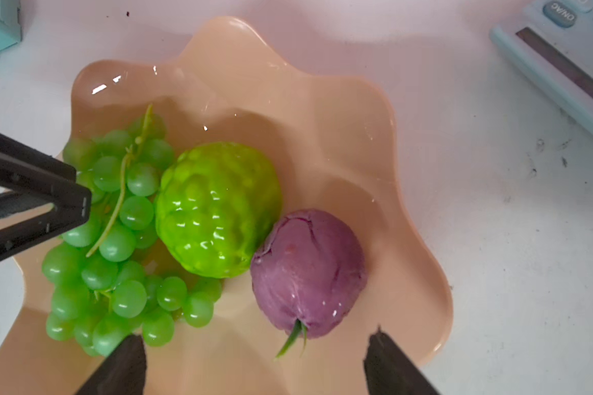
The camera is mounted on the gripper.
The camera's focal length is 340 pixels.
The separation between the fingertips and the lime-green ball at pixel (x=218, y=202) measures 88 millimetres.
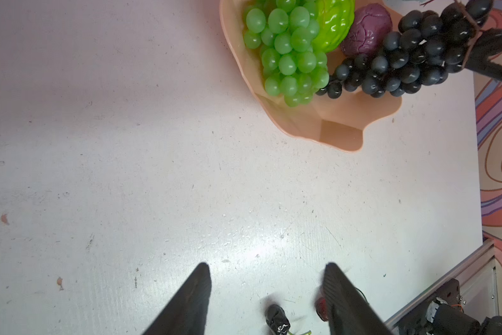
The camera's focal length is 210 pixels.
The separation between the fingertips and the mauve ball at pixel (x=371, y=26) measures 271 millimetres.
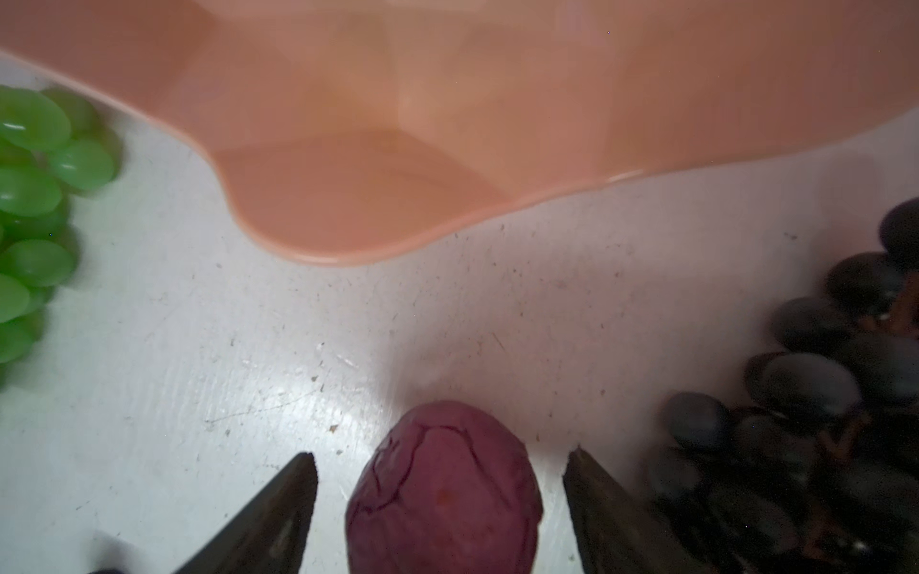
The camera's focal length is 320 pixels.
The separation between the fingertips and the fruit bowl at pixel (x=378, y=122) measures 98 millimetres.
